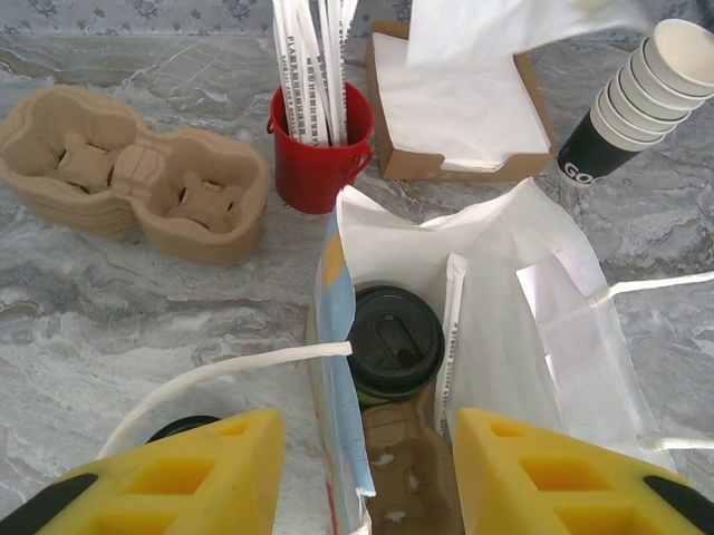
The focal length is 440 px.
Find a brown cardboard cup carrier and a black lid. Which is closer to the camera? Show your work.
Brown cardboard cup carrier: at (83, 161), depth ≈ 39.5 cm
Black lid: at (395, 337), depth ≈ 32.8 cm
Compare the depths: 32.8 < 39.5
Closer to the camera: black lid
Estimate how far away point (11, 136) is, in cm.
34.9
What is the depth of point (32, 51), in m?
0.528
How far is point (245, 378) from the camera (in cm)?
41.9
